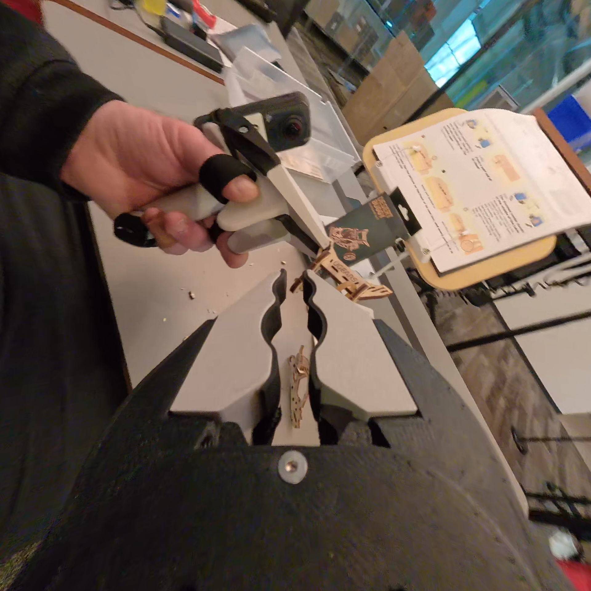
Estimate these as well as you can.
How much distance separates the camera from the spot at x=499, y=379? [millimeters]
Roughly 2832 mm.
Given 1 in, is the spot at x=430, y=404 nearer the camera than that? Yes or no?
No
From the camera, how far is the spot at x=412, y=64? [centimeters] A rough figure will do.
Approximately 267 cm.
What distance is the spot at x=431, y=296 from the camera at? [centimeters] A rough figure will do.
Looks like 218 cm.
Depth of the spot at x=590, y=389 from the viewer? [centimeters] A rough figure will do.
330 cm from the camera.
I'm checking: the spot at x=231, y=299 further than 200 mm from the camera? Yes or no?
Yes
